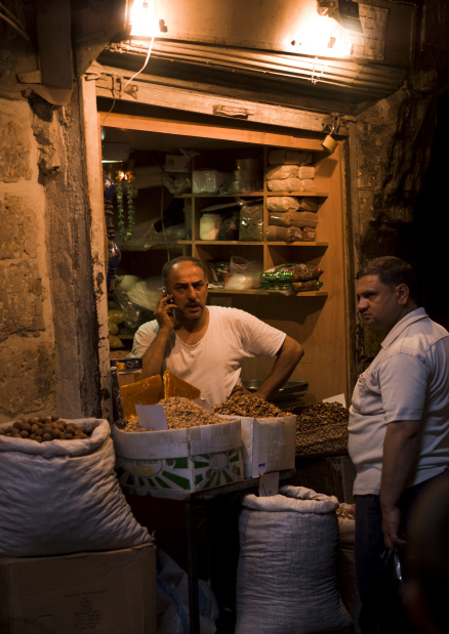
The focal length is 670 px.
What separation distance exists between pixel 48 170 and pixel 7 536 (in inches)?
59.2

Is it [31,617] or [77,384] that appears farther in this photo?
[77,384]

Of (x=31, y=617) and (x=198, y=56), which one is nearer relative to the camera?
(x=31, y=617)

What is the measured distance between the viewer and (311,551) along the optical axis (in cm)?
285

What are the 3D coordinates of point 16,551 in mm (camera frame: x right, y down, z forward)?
(-740, 836, 2376)

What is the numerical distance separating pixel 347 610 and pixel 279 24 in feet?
9.43

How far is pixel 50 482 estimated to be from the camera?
2.33m

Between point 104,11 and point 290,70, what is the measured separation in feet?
3.86

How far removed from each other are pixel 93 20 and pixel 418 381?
1985 mm

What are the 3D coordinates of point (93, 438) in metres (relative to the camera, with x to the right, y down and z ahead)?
(-0.48, 0.45, 2.46)

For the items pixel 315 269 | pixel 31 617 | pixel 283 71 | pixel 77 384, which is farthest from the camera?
pixel 315 269

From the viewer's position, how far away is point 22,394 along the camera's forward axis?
9.24 feet

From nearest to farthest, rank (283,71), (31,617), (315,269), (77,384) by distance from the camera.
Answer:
(31,617), (77,384), (283,71), (315,269)

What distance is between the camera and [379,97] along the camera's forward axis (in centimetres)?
413

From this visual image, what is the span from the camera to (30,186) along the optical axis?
9.40ft

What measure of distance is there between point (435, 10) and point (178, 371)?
2.68 meters

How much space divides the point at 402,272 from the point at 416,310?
0.56 feet

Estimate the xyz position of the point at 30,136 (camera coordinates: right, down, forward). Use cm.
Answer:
(-83, -77, 285)

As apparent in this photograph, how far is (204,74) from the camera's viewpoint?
3416 mm

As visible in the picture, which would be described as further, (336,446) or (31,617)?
(336,446)

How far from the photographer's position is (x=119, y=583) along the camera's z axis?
250cm

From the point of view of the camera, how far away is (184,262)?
362cm

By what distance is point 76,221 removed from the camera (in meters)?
2.94
